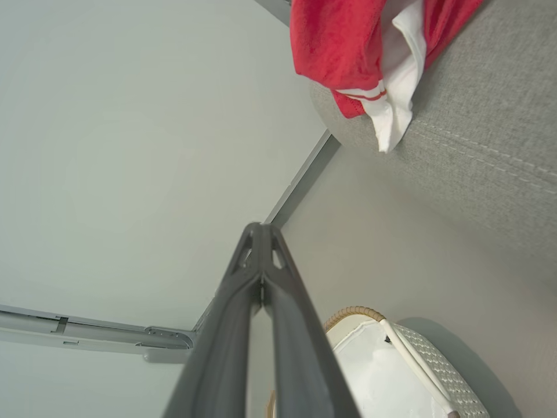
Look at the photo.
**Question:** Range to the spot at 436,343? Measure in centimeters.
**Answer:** 47.0

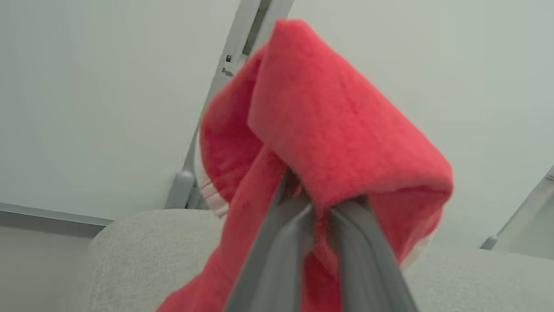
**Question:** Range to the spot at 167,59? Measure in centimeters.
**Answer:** 63.5

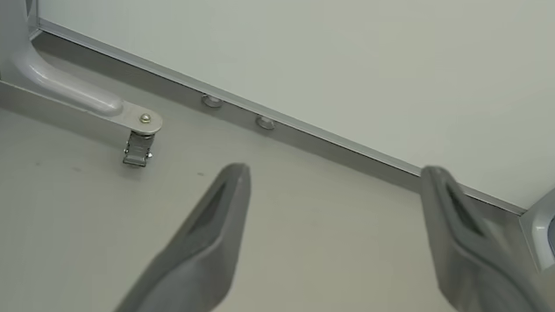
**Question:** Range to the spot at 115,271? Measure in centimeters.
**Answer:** 58.5

